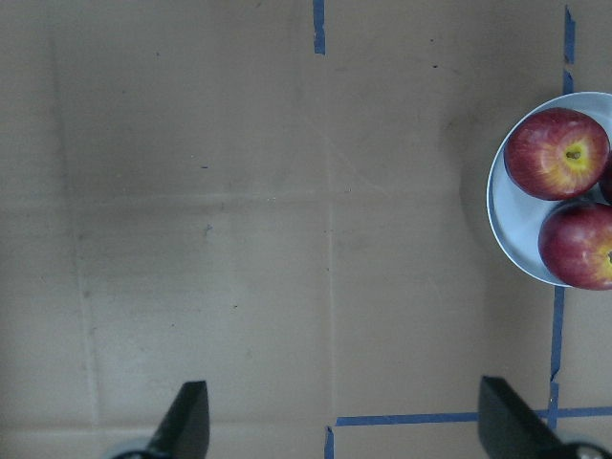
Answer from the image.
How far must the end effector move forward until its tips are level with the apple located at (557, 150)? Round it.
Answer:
Approximately 21 cm
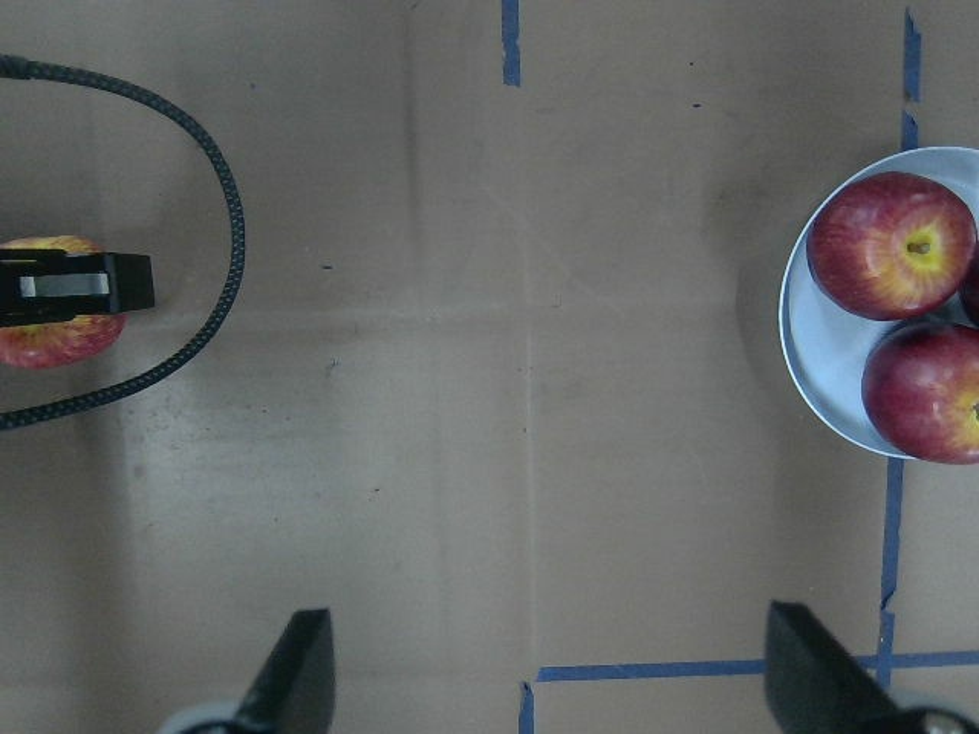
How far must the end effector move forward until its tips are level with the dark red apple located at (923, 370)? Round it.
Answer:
Approximately 23 cm
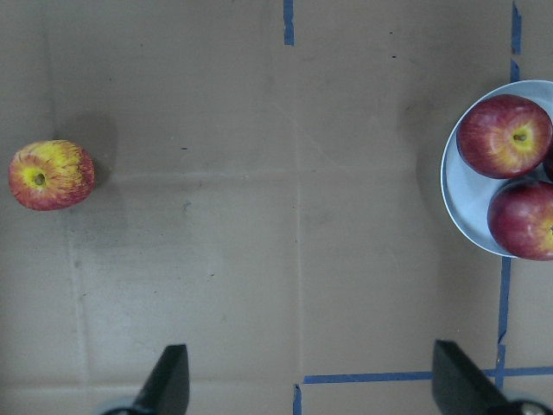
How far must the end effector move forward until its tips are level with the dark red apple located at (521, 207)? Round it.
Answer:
Approximately 23 cm
